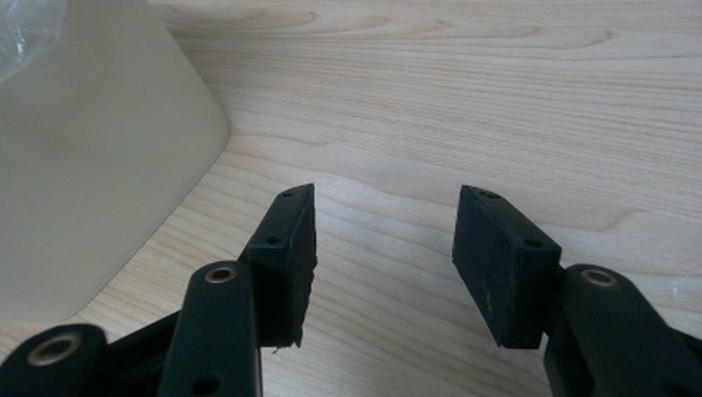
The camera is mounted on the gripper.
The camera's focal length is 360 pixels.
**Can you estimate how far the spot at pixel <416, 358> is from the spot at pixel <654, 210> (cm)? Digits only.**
10.6

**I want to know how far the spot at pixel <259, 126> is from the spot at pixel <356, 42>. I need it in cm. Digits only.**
7.8

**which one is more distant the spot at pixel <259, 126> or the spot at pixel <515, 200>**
spot at pixel <259, 126>

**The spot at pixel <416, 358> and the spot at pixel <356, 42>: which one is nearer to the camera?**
spot at pixel <416, 358>

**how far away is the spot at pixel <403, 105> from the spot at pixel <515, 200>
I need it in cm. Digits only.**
7.4

